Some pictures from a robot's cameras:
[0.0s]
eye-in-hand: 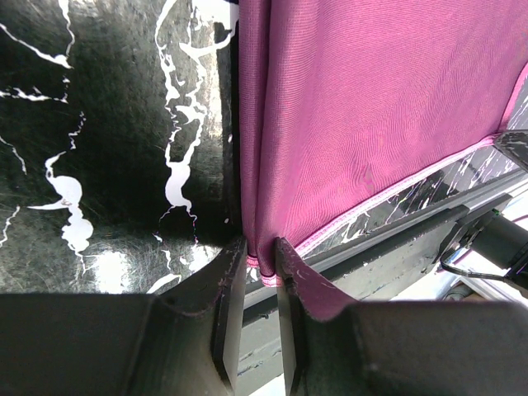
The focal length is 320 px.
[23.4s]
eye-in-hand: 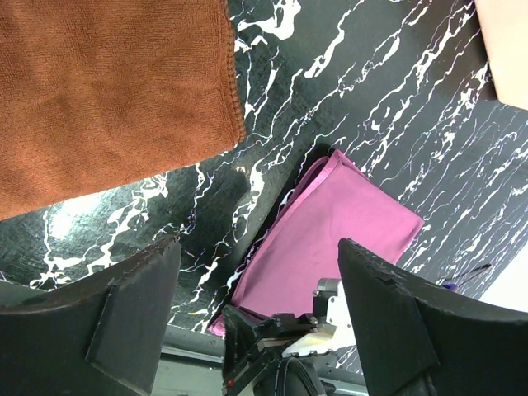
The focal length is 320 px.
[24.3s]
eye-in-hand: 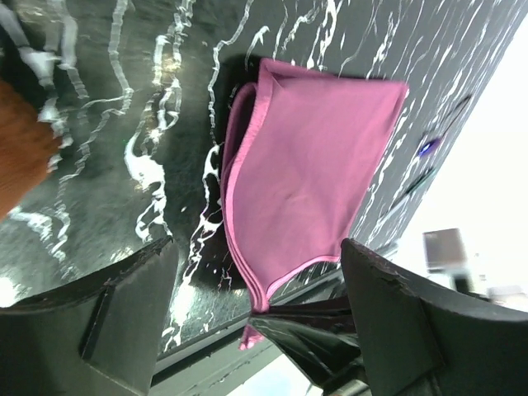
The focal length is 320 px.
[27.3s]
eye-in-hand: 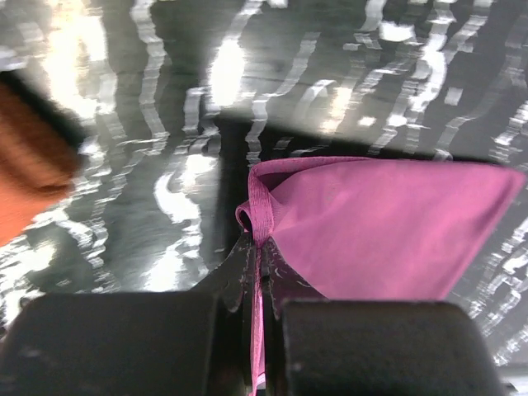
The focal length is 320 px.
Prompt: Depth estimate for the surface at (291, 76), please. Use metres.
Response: Approximately 0.165 metres.

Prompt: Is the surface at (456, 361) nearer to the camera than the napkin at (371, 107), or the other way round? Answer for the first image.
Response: The surface at (456, 361).

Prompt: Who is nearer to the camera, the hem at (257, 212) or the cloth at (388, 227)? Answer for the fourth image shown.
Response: The hem.

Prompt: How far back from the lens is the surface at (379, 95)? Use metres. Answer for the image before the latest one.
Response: Approximately 0.315 metres.

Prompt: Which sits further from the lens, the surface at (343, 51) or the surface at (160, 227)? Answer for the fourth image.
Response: The surface at (160, 227).

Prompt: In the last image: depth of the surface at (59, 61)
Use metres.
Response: Approximately 0.135 metres.

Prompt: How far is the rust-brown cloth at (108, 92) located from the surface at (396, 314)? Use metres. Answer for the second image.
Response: Approximately 0.197 metres.

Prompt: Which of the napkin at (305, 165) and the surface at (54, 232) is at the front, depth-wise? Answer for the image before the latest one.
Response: The surface at (54, 232).

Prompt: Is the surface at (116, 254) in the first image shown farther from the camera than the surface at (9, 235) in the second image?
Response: No.

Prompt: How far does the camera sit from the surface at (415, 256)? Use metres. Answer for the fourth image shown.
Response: Approximately 0.243 metres.

